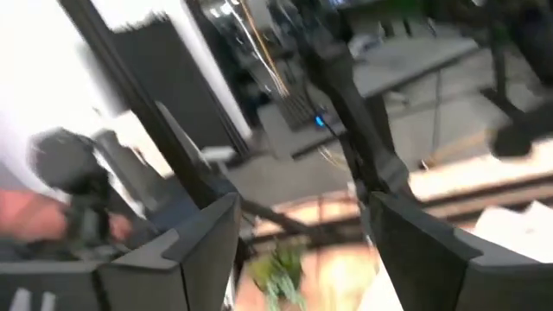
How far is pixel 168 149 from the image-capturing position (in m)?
0.542

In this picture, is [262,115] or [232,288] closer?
[232,288]

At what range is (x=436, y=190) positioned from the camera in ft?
2.110

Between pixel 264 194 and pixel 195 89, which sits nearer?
pixel 264 194

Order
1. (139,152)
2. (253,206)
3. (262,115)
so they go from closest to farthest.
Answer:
(253,206) → (262,115) → (139,152)

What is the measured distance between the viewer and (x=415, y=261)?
76mm

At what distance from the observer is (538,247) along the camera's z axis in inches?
16.77

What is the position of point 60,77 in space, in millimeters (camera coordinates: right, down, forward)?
(-2004, -704, 2496)

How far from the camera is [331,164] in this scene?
256.4cm

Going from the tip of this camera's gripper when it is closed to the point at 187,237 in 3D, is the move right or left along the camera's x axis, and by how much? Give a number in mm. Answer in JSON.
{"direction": "left", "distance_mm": 34}

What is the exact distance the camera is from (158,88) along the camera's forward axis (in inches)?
115.68

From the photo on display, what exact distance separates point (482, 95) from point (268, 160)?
2160mm

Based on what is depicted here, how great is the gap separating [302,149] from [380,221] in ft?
2.910

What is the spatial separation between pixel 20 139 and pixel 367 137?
10.152 ft

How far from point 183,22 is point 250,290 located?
329.8 cm

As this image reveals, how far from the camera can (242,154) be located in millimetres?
3417

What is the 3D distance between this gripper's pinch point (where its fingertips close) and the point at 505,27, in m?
0.273

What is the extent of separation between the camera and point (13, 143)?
2.394 m

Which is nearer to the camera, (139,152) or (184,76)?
(139,152)

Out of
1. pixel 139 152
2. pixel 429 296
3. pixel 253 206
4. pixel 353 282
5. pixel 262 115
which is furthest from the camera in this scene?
pixel 139 152

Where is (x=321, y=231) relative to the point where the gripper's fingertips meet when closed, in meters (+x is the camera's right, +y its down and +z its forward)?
(0.077, 0.148, 0.506)

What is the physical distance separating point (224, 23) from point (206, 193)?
330.9 centimetres

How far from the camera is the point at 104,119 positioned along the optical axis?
2.734 meters

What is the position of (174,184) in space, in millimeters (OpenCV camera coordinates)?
(-709, 193, 1849)

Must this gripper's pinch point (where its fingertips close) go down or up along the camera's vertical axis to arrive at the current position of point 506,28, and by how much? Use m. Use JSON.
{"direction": "up", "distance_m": 0.133}

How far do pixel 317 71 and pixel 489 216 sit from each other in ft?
1.282

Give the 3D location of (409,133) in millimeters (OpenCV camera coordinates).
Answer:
(1116, -190, 2434)
